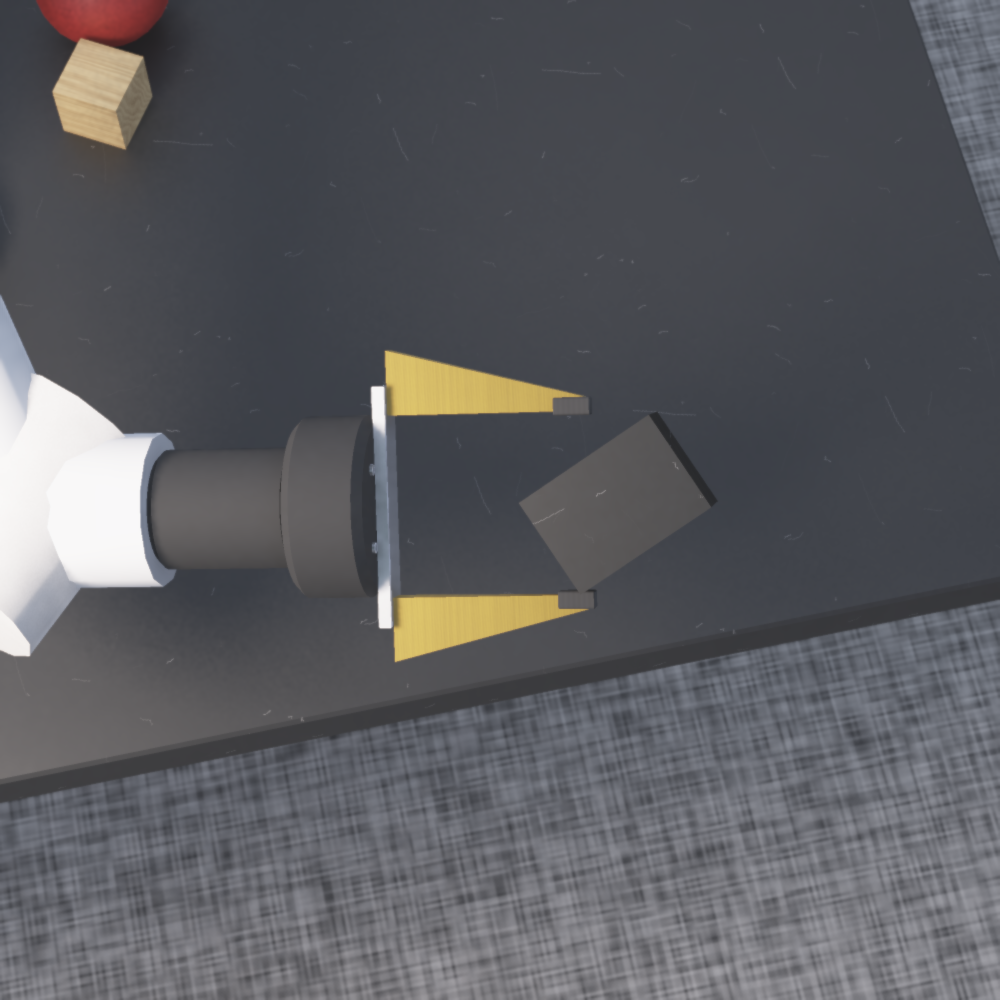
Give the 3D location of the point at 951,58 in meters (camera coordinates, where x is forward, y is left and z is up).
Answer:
(2.441, -0.440, 0.430)

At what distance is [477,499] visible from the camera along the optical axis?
130.8cm

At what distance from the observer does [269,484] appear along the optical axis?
108.7 cm

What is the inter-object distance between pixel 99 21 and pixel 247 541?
0.42m

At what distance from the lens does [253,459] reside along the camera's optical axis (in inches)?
43.19

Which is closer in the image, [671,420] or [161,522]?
[161,522]

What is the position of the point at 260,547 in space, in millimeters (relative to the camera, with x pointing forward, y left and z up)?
(1092, 104, -21)

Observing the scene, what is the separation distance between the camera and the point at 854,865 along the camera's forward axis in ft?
6.87

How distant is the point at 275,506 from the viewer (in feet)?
3.56

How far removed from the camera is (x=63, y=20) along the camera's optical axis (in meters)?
1.39

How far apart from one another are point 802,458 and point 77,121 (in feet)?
1.46

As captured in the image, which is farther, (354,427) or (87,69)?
(87,69)

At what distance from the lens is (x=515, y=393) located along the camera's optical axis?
1087 millimetres

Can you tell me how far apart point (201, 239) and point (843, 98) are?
369mm

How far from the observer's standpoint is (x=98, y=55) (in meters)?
1.39

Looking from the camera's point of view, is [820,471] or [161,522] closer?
[161,522]

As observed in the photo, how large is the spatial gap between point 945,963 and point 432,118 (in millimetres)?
966

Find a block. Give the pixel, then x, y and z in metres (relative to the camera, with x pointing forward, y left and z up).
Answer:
(618, 502), at (1.069, -0.051, -0.001)
